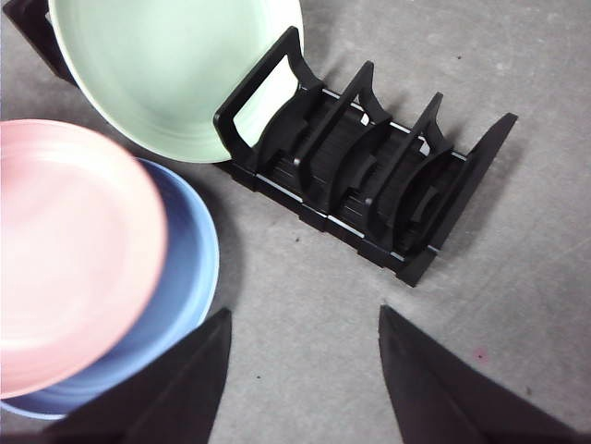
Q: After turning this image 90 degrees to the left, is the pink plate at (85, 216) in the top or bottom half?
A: Bottom
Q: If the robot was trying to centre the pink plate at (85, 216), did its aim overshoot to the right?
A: Yes
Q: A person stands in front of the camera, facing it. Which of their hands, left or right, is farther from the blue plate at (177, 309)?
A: Left
